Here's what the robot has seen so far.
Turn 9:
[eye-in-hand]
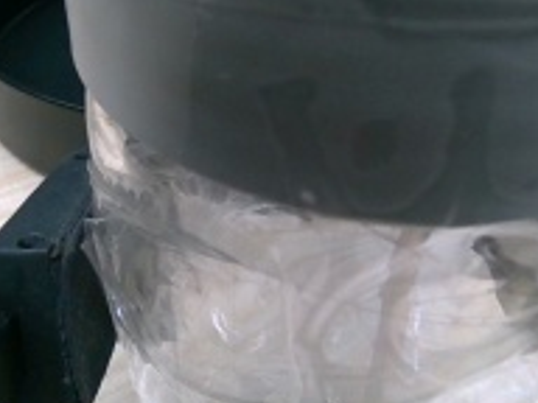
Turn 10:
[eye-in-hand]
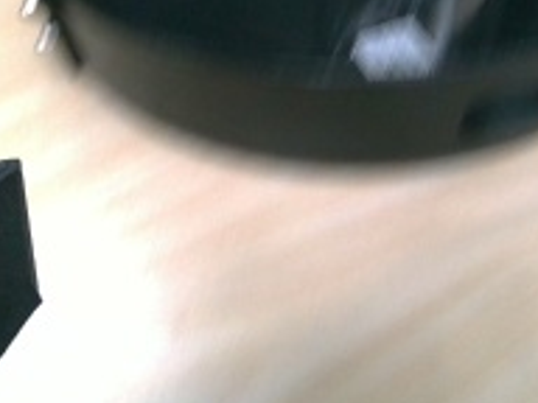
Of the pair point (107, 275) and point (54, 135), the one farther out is point (54, 135).
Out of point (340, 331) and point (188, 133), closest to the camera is point (340, 331).
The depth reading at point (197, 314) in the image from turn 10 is 164 millimeters.
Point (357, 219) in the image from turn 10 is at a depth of 178 millimeters.
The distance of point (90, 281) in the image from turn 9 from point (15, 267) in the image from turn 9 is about 13 millimeters.
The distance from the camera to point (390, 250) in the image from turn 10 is 171 millimeters.
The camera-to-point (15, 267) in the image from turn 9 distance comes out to 73 millimeters.
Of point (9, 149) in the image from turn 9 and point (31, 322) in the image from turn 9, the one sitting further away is point (9, 149) in the image from turn 9.
